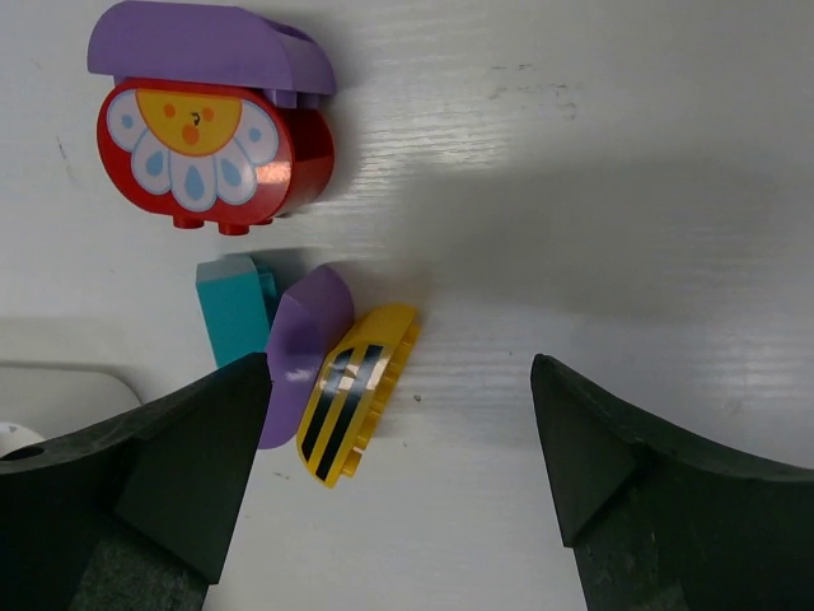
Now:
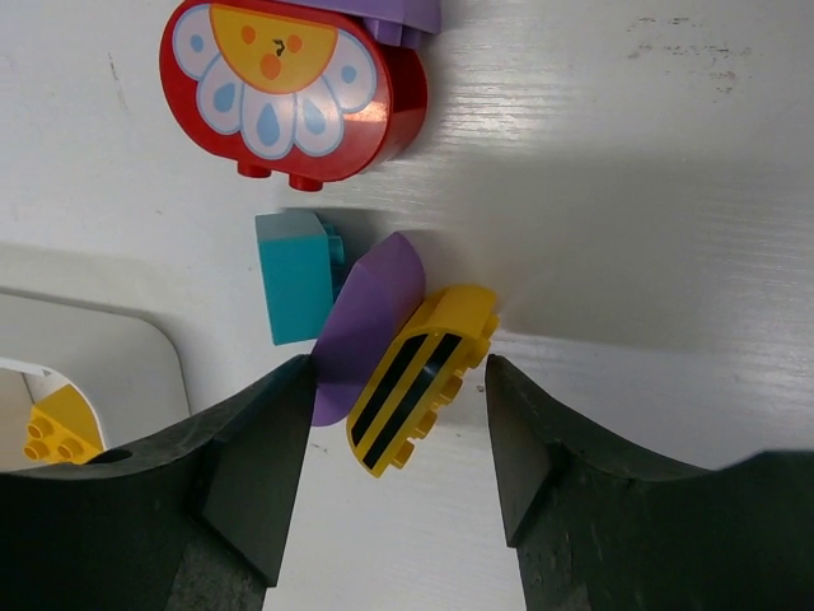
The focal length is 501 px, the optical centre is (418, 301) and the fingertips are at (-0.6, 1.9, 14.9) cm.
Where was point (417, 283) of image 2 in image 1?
[346, 307]
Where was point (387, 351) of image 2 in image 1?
[322, 369]
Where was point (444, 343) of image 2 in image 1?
[369, 354]
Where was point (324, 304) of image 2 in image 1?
[261, 335]
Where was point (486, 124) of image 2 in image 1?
[385, 164]
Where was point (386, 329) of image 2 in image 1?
[318, 349]
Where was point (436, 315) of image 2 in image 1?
[362, 331]
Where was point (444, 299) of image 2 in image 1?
[369, 318]
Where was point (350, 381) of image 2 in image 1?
[294, 401]
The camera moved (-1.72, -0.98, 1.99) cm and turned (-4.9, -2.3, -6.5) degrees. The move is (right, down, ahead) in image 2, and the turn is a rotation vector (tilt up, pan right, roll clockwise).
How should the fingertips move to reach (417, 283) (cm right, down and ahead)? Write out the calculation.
In image 1: (346, 307)
Lens distortion: small
Corrected for the turn = (346, 307) rotated by (4.9, 2.3, 6.5) degrees = (368, 257)
Disparity in x = 368 - 417 = -49 px
Pixels from centre = 368 - 418 = -50 px
Depth = (focal length · move right - pixels from centre · move ahead) / disparity = (501 · (-1.72) - (-50) · 1.99) / (-49) = (-861.72 - (-99.5)) / (-49) = -762.22 / (-49) = 15.6 cm
Right of the camera = (x - centre x) · depth / focal length = (417 - 418) · 15.6 / 501 = 0.0 cm
Down from the camera = (y - centre y) · depth / focal length = (283 - 301) · 15.6 / 501 = -0.6 cm
Offset = (right, down, depth) - fingertips = (0.0, -0.6, 15.6) - (-0.6, 1.9, 14.9) = (0.6, -2.5, 0.7) cm
Between the fingers? no
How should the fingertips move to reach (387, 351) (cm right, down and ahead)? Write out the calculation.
In image 1: (322, 369)
Lens distortion: small
Corrected for the turn = (322, 369) rotated by (4.9, 2.3, 6.5) degrees = (339, 316)
Disparity in x = 339 - 387 = -48 px
Pixels from centre = 339 - 418 = -79 px
Depth = (focal length · move right - pixels from centre · move ahead) / disparity = (501 · (-1.72) - (-79) · 1.99) / (-48) = (-861.72 - (-157.21)) / (-48) = -704.51 / (-48) = 14.7 cm
Right of the camera = (x - centre x) · depth / focal length = (387 - 418) · 14.7 / 501 = -0.9 cm
Down from the camera = (y - centre y) · depth / focal length = (351 - 301) · 14.7 / 501 = 1.5 cm
Offset = (right, down, depth) - fingertips = (-0.9, 1.5, 14.7) - (-0.6, 1.9, 14.9) = (-0.3, -0.4, -0.2) cm
Between the fingers? yes
